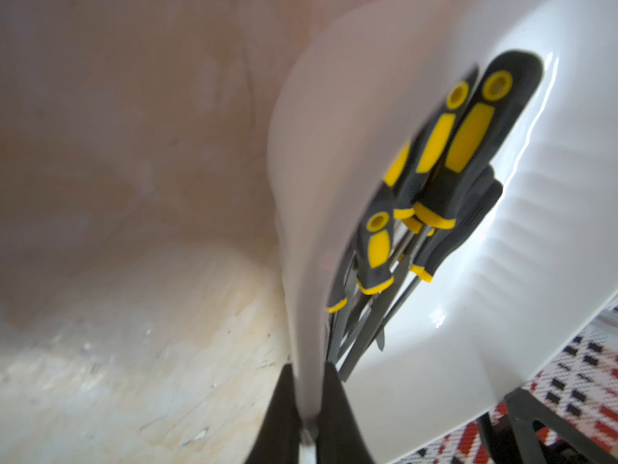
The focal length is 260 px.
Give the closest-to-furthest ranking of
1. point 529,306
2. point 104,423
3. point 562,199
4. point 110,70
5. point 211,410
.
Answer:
point 110,70, point 104,423, point 211,410, point 562,199, point 529,306

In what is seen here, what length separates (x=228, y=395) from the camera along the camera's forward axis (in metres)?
0.141

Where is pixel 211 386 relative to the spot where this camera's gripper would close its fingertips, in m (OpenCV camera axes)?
(-0.048, 0.022, 0.033)

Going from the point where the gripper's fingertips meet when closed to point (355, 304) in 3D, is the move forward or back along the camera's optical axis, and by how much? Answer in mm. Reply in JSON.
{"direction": "forward", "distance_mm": 40}

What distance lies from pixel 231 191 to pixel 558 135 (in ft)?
0.593

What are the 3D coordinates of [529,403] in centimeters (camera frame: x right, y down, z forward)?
(14.7, 10.8, 17.6)

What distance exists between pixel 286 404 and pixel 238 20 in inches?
4.28

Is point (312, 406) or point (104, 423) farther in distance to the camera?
point (104, 423)

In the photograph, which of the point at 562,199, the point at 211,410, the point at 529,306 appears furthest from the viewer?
the point at 529,306

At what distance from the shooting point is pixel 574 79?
0.411ft

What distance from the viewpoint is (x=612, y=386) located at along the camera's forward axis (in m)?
0.559

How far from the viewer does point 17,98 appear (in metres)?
0.056

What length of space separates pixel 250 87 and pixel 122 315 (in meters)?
0.086

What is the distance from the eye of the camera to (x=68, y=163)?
6.5cm

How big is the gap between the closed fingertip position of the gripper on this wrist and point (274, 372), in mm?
81

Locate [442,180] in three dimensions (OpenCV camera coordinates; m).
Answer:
(0.051, -0.018, 0.099)

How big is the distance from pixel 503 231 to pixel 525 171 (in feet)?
0.142

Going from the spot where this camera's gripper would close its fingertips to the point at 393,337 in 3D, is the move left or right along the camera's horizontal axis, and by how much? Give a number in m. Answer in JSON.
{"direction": "right", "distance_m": 0.069}

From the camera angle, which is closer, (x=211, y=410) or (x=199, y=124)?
(x=199, y=124)

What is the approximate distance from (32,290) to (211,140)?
63mm

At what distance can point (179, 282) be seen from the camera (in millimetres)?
98

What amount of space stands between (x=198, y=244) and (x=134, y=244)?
0.021 metres

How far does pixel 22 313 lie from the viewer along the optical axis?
0.226ft

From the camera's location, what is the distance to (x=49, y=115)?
0.196 feet

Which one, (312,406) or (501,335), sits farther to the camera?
(501,335)

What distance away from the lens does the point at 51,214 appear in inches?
2.61

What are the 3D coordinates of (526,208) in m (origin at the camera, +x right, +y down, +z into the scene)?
(0.147, -0.015, 0.177)
